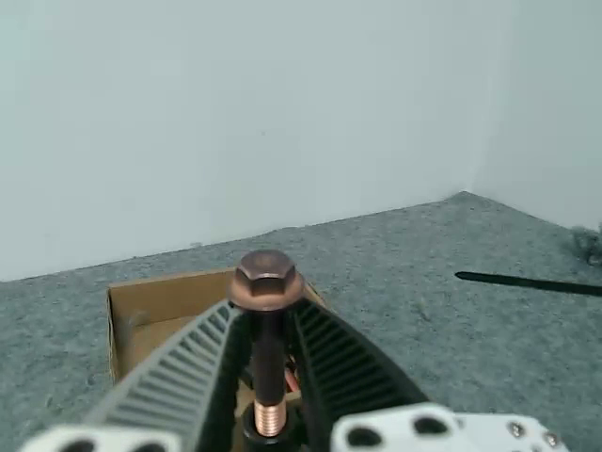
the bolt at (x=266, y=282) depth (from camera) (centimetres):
11.6
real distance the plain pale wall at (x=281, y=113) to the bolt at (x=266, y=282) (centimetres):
56.8
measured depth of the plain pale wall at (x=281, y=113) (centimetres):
65.3
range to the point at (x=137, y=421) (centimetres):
7.6
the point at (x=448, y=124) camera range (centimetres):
85.4
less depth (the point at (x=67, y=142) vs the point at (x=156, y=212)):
point at (x=67, y=142)
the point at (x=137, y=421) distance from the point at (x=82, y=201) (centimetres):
55.5
